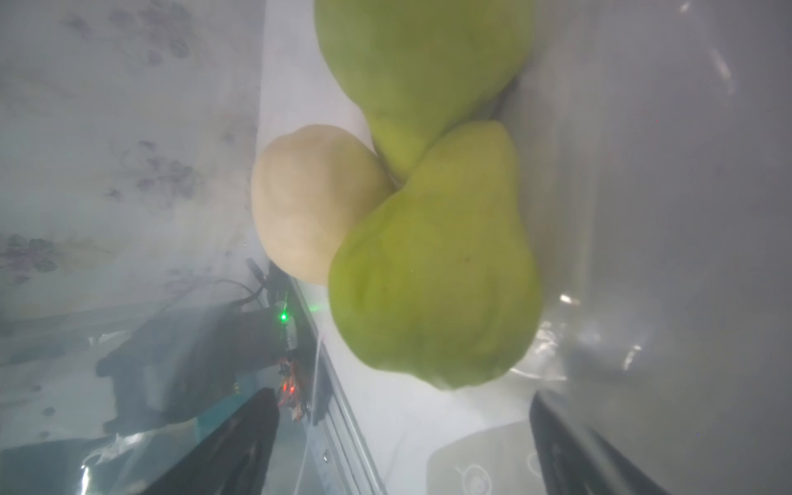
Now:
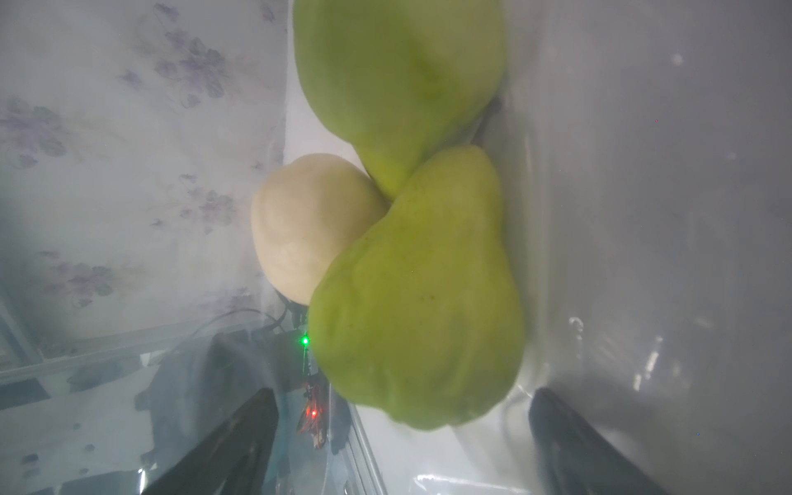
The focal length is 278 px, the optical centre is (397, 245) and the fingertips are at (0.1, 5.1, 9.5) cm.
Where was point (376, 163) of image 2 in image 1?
[394, 135]
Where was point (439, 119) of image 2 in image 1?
[470, 93]
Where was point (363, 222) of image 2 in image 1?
[370, 197]
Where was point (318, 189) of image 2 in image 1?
[328, 161]
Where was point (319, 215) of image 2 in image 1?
[328, 187]
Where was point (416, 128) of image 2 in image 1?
[445, 100]
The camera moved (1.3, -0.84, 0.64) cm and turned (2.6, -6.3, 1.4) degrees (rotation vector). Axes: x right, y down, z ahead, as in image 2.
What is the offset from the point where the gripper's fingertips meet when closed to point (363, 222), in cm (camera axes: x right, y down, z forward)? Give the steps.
Same point in image 1: (370, 197)
Lens distortion: small
Without the rotation = (370, 197) rotated by (-2.6, 6.3, -1.4) degrees = (400, 210)
Disparity in x = 400 - 363 = 37 px
Pixels from centre = 400 - 397 = 3 px
Depth = (focal length * move right - pixels from centre * move ahead) / disparity = (278 * 1.3 - 3 * 0.64) / 37 = (361.4 - 1.92) / 37 = 359.48 / 37 = 9.7 cm
Right of the camera = (x - centre x) * depth / focal length = (363 - 397) * 9.7 / 278 = -1.2 cm
Down from the camera = (y - centre y) * depth / focal length = (222 - 245) * 9.7 / 278 = -0.8 cm
Offset = (right, down, depth) - fingertips = (-1.2, -0.8, 9.7) - (0.1, 5.1, 9.5) = (-1.3, -5.9, 0.2) cm
Between the fingers? no
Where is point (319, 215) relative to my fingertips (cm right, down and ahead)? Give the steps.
Same point in image 1: (328, 187)
Lens distortion: small
Without the rotation = (328, 187) rotated by (-2.6, 6.3, -1.4) degrees = (359, 202)
Disparity in x = 359 - 319 = 40 px
Pixels from centre = 359 - 397 = -38 px
Depth = (focal length * move right - pixels from centre * move ahead) / disparity = (278 * 1.3 - (-38) * 0.64) / 40 = (361.4 - (-24.32)) / 40 = 385.72 / 40 = 9.6 cm
Right of the camera = (x - centre x) * depth / focal length = (319 - 397) * 9.6 / 278 = -2.7 cm
Down from the camera = (y - centre y) * depth / focal length = (215 - 245) * 9.6 / 278 = -1.0 cm
Offset = (right, down, depth) - fingertips = (-2.7, -1.0, 9.6) - (0.1, 5.1, 9.5) = (-2.8, -6.1, 0.1) cm
Between the fingers? no
